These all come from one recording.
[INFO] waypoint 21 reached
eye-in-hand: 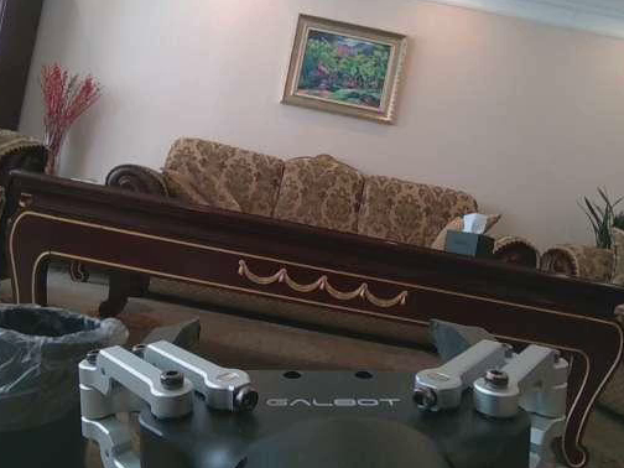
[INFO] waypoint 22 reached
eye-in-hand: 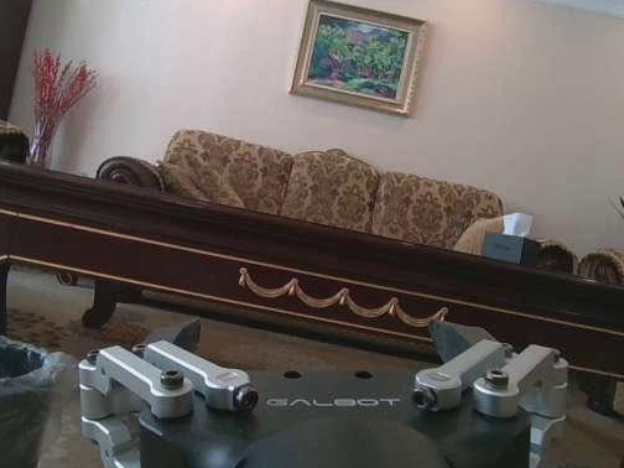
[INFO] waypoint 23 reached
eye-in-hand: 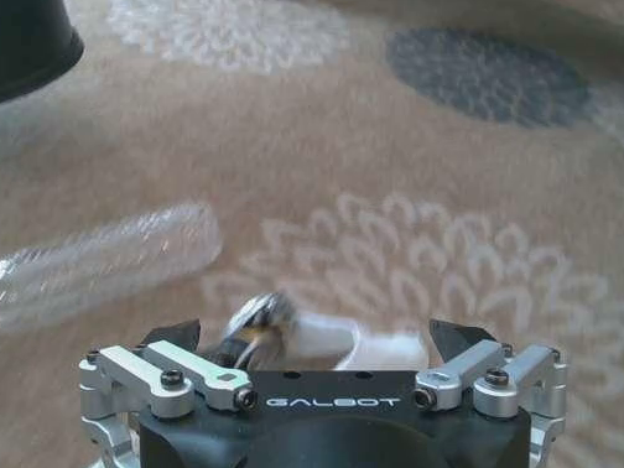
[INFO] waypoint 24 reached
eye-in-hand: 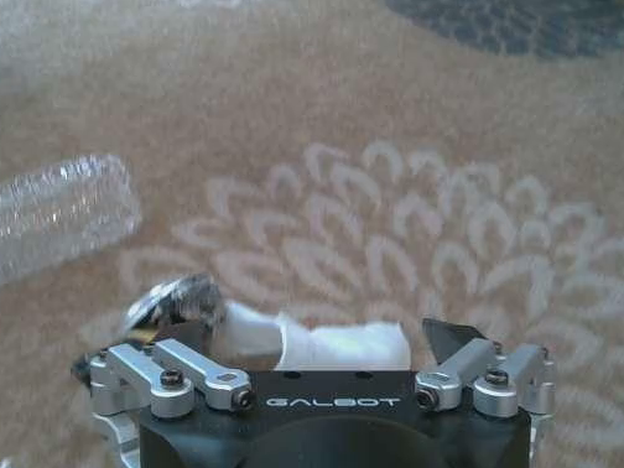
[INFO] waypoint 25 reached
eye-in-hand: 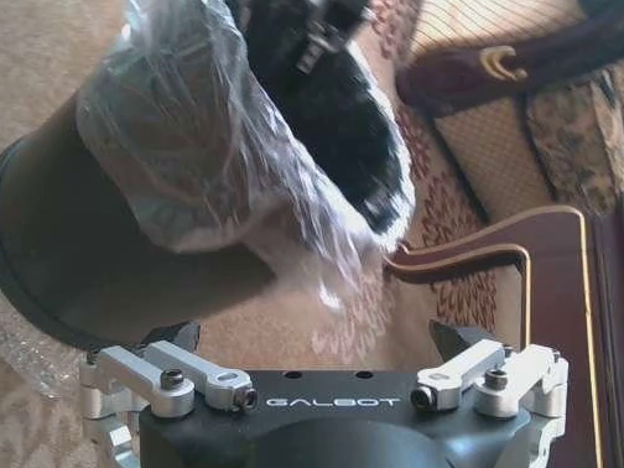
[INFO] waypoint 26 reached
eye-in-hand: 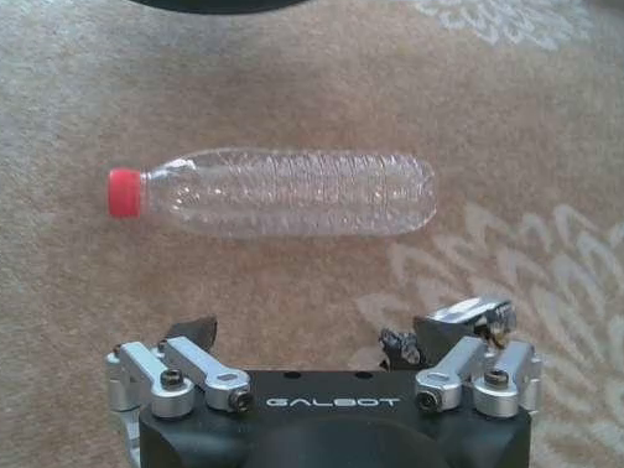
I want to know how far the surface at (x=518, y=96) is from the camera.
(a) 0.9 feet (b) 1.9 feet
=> b
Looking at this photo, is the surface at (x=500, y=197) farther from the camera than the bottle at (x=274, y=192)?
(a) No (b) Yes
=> b
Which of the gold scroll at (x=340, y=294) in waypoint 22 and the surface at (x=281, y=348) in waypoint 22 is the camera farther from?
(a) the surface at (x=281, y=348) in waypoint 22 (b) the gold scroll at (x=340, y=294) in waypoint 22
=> a
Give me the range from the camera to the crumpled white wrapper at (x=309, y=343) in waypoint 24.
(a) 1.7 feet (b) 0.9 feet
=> b
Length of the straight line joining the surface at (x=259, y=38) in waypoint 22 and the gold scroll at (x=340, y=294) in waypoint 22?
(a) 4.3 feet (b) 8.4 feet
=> b
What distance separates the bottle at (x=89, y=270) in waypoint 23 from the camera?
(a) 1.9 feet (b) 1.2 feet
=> b
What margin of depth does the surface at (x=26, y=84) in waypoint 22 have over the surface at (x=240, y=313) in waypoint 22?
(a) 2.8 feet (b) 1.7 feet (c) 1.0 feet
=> a
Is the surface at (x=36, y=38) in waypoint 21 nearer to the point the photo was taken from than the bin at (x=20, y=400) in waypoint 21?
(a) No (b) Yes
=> a
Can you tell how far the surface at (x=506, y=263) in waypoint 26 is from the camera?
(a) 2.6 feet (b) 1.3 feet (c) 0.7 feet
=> b
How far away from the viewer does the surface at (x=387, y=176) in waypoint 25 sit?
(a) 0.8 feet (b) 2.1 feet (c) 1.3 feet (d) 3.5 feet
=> c
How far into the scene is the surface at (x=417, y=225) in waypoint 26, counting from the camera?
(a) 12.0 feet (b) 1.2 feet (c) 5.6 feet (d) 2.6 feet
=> b
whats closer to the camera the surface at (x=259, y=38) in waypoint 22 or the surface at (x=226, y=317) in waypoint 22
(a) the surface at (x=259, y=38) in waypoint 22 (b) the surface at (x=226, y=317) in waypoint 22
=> b
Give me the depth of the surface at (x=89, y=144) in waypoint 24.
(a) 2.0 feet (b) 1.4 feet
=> b
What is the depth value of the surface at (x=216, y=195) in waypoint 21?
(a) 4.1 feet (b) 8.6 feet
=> b
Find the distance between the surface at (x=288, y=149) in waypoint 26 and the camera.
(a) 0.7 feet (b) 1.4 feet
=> b
